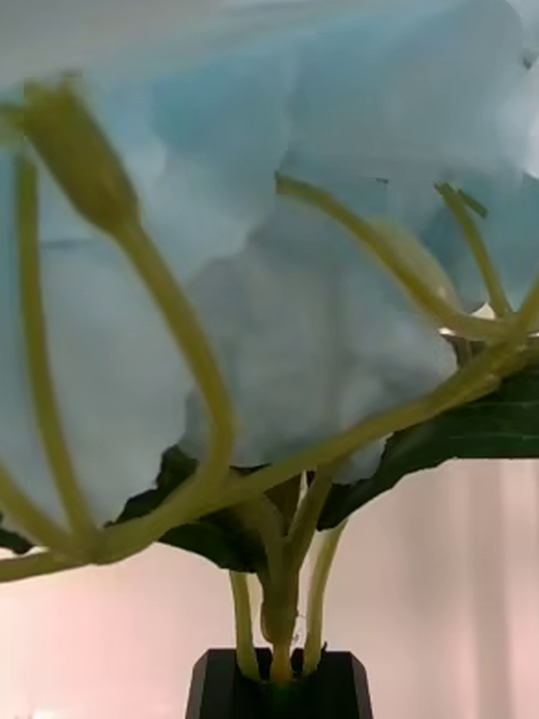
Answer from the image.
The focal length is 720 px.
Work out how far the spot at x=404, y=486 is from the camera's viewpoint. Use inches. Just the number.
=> 10.7
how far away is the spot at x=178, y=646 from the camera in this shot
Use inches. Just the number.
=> 10.5
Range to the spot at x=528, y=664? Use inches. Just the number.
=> 10.7
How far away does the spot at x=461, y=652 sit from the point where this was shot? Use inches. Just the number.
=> 10.6
